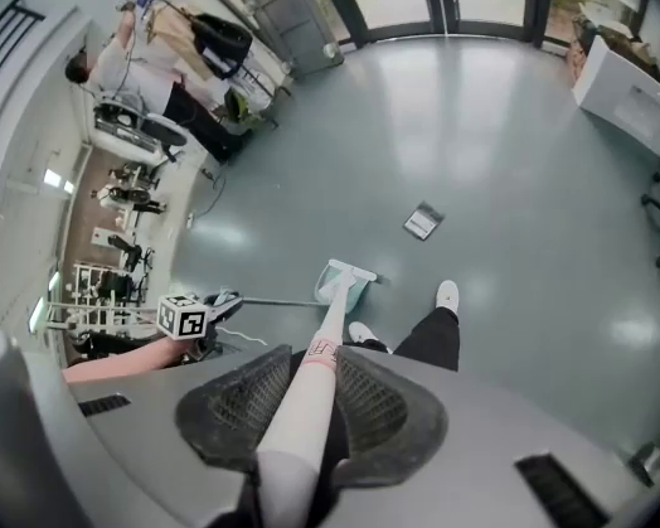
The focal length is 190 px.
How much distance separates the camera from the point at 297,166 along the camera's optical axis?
1.361m

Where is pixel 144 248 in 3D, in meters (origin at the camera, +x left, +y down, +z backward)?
(4.611, -0.318, -3.502)

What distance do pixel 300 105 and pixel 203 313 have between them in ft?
6.439

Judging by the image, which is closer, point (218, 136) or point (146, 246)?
point (218, 136)

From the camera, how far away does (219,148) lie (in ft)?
5.554

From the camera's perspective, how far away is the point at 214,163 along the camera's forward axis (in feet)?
6.455

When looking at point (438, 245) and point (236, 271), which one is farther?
point (236, 271)

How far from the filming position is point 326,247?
1.175 m

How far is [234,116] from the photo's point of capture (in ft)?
4.955

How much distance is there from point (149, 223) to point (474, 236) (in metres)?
6.039

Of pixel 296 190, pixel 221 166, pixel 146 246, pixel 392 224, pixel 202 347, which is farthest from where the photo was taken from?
pixel 146 246

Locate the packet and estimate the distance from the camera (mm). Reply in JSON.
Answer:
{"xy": [422, 221], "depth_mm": 958}

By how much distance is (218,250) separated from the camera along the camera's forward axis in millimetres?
1652

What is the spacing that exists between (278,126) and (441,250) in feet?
5.733

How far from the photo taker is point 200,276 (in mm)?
1736

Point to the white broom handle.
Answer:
[299,412]

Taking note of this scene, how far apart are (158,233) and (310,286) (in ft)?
13.702

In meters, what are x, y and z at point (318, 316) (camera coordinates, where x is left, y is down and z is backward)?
(0.070, 0.323, -1.141)

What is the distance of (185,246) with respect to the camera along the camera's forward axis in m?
1.979
